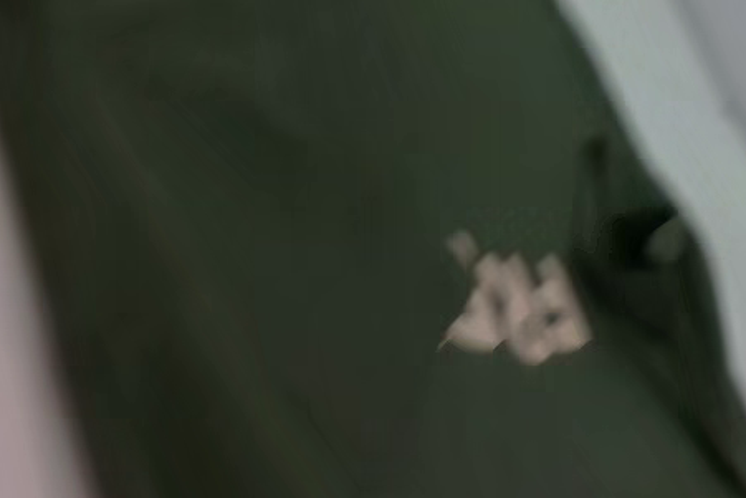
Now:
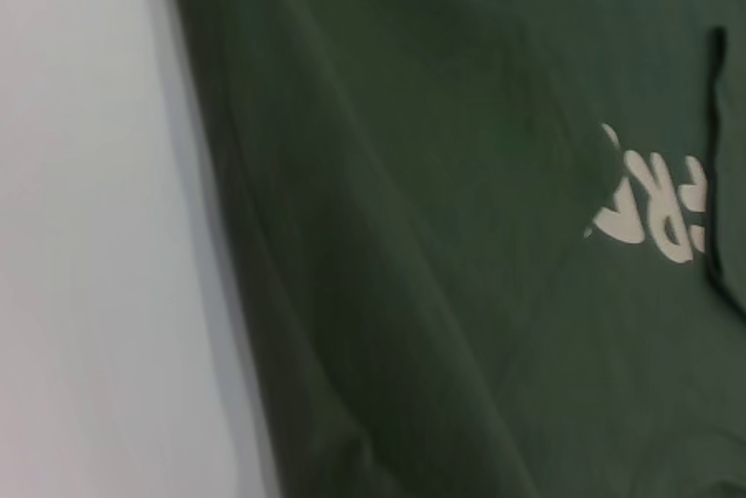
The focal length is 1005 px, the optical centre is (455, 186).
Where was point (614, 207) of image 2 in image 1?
[468, 315]
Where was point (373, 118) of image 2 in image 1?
[209, 258]
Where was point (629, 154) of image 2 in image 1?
[485, 259]
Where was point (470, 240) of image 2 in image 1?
[318, 367]
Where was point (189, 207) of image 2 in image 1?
[12, 370]
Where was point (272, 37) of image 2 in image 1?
[95, 191]
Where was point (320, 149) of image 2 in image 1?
[148, 296]
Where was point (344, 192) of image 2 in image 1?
[176, 336]
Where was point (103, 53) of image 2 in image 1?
out of view
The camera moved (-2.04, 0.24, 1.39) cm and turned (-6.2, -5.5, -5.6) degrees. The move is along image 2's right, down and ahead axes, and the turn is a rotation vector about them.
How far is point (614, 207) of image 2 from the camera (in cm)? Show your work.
Same point in image 1: (468, 315)
Lens distortion: small
Without the rotation = (468, 315) rotated by (6.2, 5.5, 5.6) degrees = (557, 211)
Shift in x = 557 - 614 = -57 px
Pixels from centre = 557 - 455 = 102 px
Depth = (focal length × move right - pixels from centre × move ahead) / shift = (1005 × (-2.04) - 102 × 1.39) / (-57) = (-2050.2 - 141.78) / (-57) = -2191.98 / (-57) = 38.5 cm
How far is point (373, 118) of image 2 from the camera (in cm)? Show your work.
Same point in image 1: (209, 258)
Lens distortion: small
Without the rotation = (209, 258) rotated by (6.2, 5.5, 5.6) degrees = (309, 130)
Shift in x = 309 - 373 = -64 px
Pixels from centre = 309 - 455 = -146 px
Depth = (focal length × move right - pixels from centre × move ahead) / shift = (1005 × (-2.04) - (-146) × 1.39) / (-64) = (-2050.2 - (-202.94)) / (-64) = -1847.26 / (-64) = 28.9 cm
